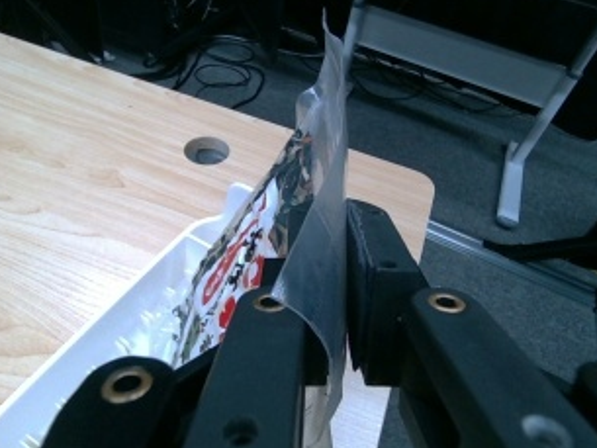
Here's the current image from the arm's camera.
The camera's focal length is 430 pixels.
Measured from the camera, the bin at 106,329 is 0.28 m away.
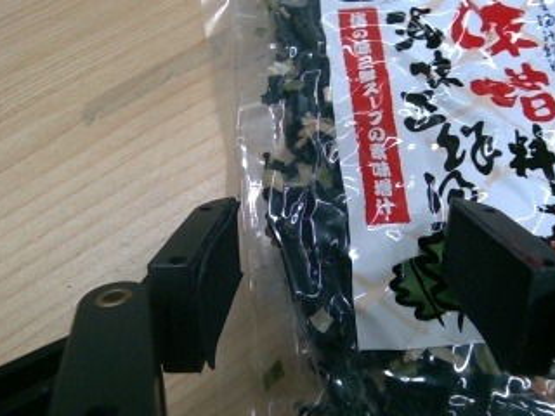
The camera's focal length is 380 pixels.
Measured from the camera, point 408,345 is 0.08 m away.
